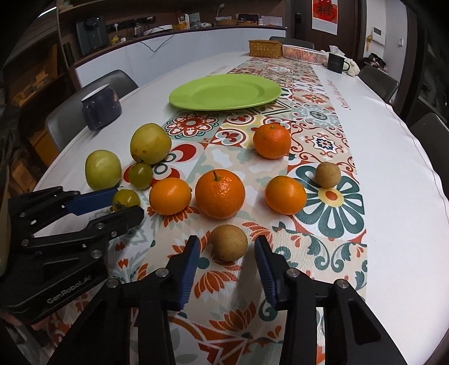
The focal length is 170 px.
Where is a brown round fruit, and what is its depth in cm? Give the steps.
Pixel: (228, 240)
Opposite edges: (222, 224), (236, 259)
Apparent size = √((236 - 222)² + (259 - 224)²) = 38 px
Real size ≈ 2.6 cm
Depth = focal length × real size / apparent size = 170 × 2.6 / 38 = 11.6 cm
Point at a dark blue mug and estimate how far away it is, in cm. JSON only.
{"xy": [102, 108], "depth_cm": 26.3}
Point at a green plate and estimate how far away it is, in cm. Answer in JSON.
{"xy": [226, 91], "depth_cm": 31.0}
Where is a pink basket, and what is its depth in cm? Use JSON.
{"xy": [292, 52], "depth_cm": 62.7}
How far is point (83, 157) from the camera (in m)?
0.23
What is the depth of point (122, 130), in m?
0.27
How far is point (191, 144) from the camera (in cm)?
21.2
